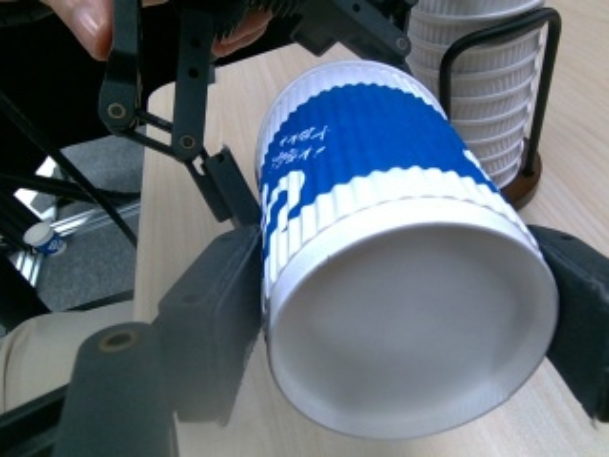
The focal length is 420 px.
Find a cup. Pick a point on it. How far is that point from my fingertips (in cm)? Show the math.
Where the fingertips would meet: at (386, 252), depth: about 11.2 cm
Cup: at (40, 237), depth: about 128.7 cm
Forward = object depth - fingertip depth = 128.7 - 11.2 = 117.5 cm
Right of the fingertips: about -98.9 cm
Down from the fingertips: about 2.3 cm
Total distance = sqrt(forward^2 + right^2 + down^2) = sqrt(117.5^2 + (-98.9)^2 + 2.3^2) = 153.6 cm
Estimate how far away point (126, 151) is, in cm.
157.6
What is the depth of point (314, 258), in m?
0.067
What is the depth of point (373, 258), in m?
0.069
